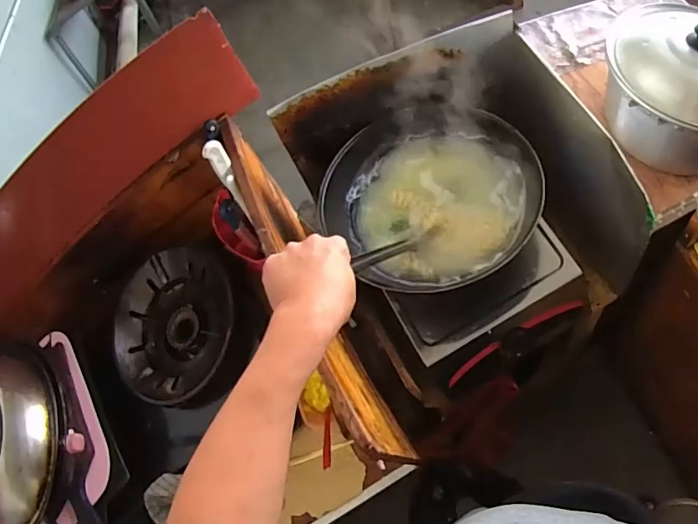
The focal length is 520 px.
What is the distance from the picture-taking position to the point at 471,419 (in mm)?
1040

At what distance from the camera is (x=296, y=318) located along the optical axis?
0.457 metres

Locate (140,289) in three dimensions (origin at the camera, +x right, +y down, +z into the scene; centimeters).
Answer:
(-36.7, 3.3, 83.6)

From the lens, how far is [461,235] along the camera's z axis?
72.4 cm

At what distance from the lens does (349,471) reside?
75.8 centimetres

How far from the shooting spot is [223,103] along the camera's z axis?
760 millimetres

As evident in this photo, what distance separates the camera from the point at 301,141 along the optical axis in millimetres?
779

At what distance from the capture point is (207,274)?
2.728ft

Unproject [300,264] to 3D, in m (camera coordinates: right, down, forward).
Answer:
(-0.047, 0.002, 0.492)

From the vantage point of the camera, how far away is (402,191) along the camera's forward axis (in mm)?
795

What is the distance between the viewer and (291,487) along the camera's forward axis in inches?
30.81

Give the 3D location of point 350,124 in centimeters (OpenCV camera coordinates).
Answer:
(-0.8, -20.7, 77.8)
